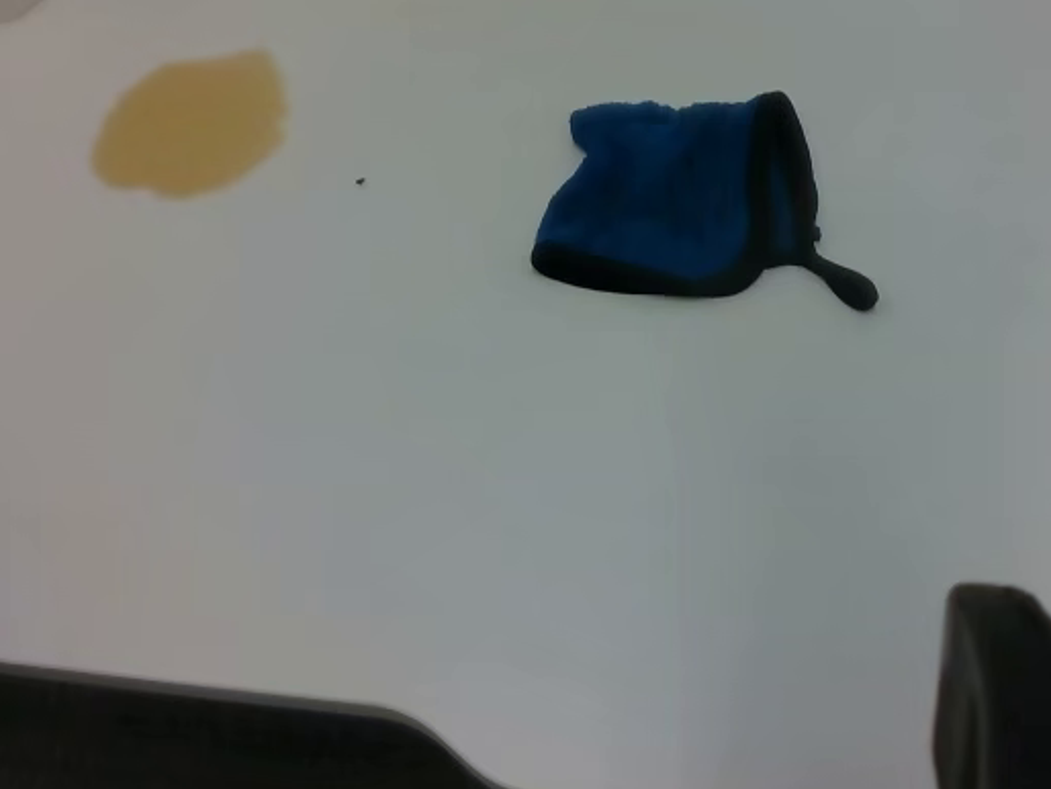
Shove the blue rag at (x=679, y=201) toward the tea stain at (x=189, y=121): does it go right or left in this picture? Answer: Left
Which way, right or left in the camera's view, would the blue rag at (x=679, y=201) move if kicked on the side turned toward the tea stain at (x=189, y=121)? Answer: Right
